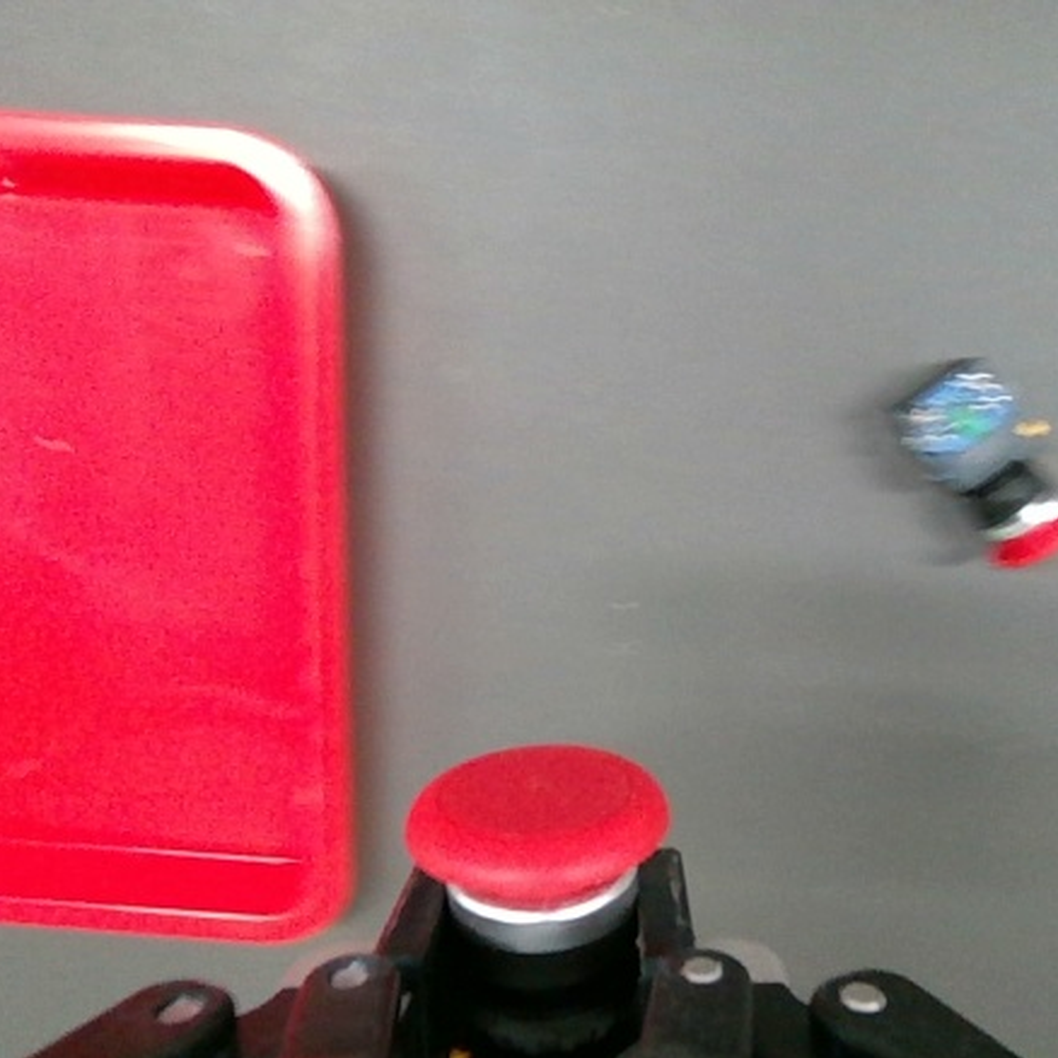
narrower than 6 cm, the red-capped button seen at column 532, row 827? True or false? true
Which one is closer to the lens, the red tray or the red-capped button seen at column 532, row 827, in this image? the red-capped button
